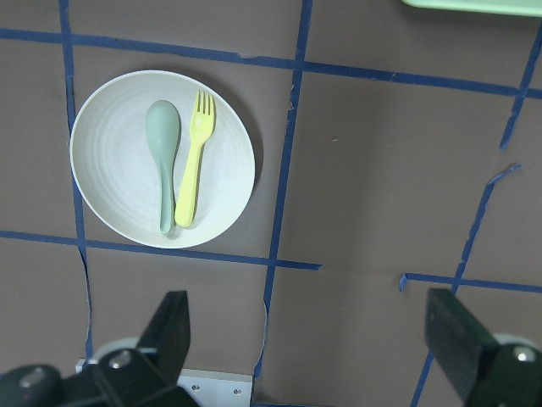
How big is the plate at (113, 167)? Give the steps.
Actual size ≈ 19.7 cm
Opposite edges: (70, 159), (253, 159)
Size in the image = 253 - 70 = 183 px
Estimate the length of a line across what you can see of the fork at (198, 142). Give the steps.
Actual size ≈ 15.3 cm
Opposite edges: (184, 227), (207, 94)
Size in the image = √((207 - 184)² + (227 - 94)²) = 135 px
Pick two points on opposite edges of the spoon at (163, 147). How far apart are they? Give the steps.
Actual size ≈ 14.9 cm
Opposite edges: (163, 100), (163, 232)
Size in the image = 232 - 100 = 132 px
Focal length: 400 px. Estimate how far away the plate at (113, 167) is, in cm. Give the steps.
Distance = focal length · actual size / size in the image = 400 · 19.7 / 183 = 43.1 cm
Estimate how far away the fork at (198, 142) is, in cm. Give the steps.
Distance = focal length · actual size / size in the image = 400 · 15.3 / 135 = 45.3 cm
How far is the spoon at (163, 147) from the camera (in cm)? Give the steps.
Distance = focal length · actual size / size in the image = 400 · 14.9 / 132 = 45.2 cm
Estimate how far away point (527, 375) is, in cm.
9.1
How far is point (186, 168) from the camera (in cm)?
44.3
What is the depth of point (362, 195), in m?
0.464
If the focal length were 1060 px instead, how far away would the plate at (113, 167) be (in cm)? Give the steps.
Distance = focal length · actual size / size in the image = 1060 · 19.7 / 183 = 114.1 cm
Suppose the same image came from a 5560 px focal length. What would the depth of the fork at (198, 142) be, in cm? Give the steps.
Distance = focal length · actual size / size in the image = 5560 · 15.3 / 135 = 630.1 cm
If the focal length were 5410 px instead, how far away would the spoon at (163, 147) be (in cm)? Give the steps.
Distance = focal length · actual size / size in the image = 5410 · 14.9 / 132 = 610.7 cm
